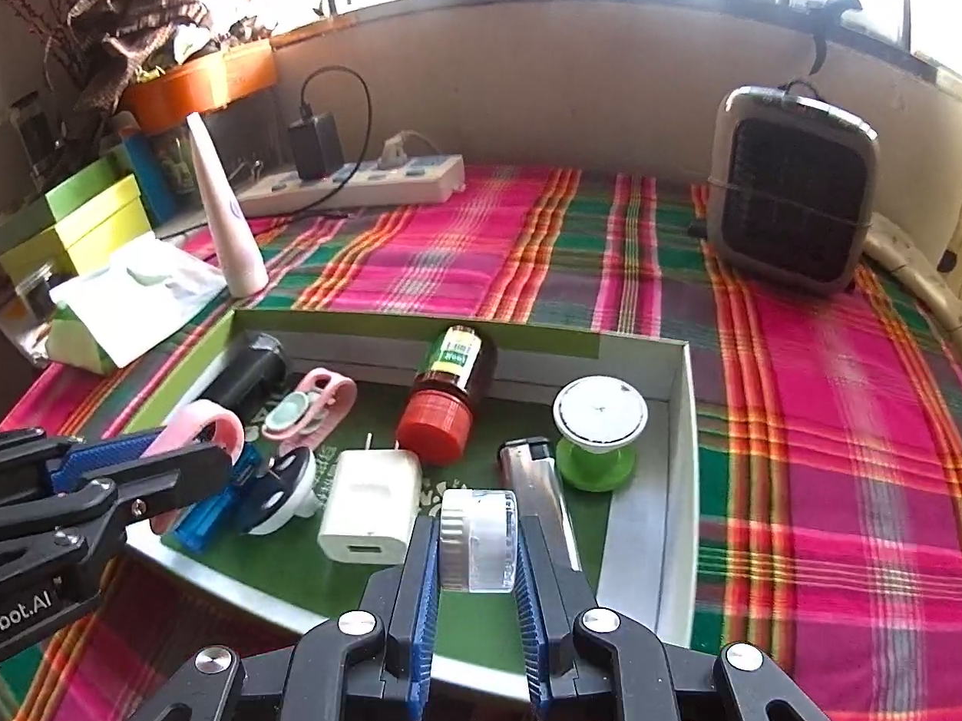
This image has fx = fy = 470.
The horizontal direction the shallow green-rimmed box tray near <638, 533> must move in the image to reach the red cap near <434, 428> is left.
The shallow green-rimmed box tray near <638, 533> is the target; the vertical direction the white power strip needs to travel in the image is down.
the white power strip is the destination; in depth from the camera, the small grey space heater goes farther
The way the small grey space heater must go, vertically in the frame, to land at the red cap near <434, 428> is down.
